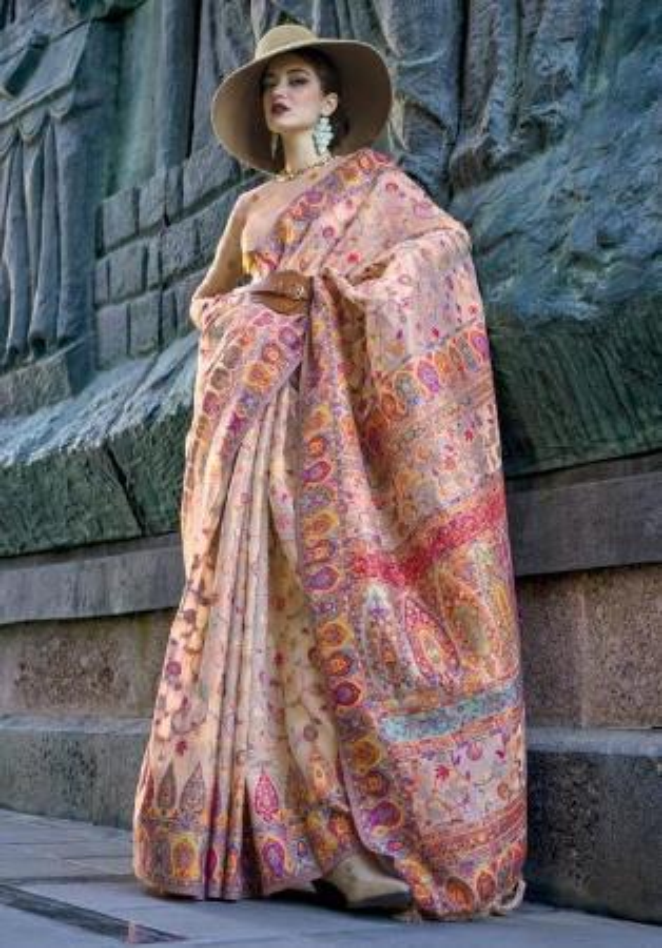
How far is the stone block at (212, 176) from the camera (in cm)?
664.5
